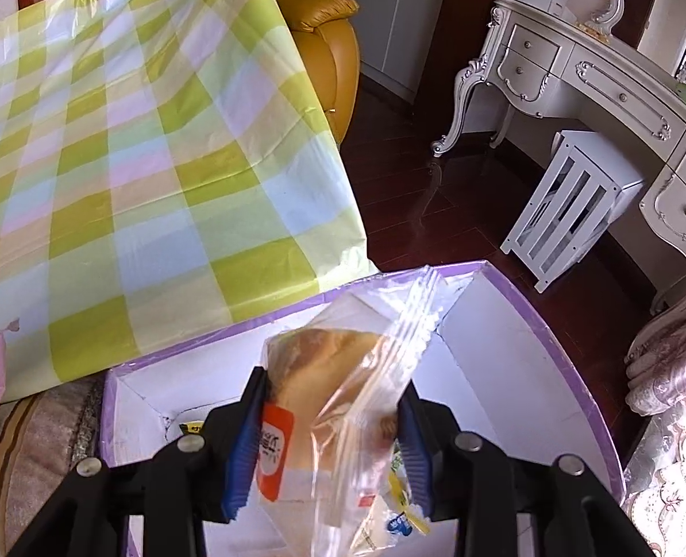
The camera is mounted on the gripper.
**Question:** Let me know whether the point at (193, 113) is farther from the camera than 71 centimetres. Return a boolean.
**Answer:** False

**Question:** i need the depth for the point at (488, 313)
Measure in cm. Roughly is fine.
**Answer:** 29 centimetres.

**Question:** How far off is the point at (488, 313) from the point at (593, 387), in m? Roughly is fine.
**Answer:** 0.95 metres.

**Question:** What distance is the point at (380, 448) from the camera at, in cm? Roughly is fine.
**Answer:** 9 centimetres.

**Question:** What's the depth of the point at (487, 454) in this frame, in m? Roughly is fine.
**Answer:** 0.07 metres.

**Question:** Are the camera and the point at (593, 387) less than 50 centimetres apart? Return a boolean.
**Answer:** False

